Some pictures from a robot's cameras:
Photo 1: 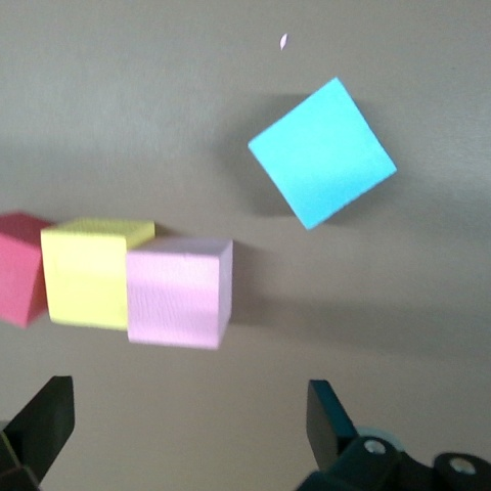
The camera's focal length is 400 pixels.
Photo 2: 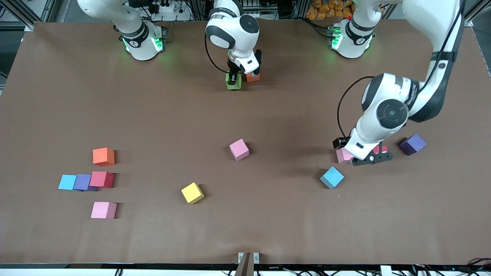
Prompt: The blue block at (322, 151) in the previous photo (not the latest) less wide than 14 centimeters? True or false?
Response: true

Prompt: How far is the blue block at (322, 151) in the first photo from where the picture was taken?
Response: 22 centimeters

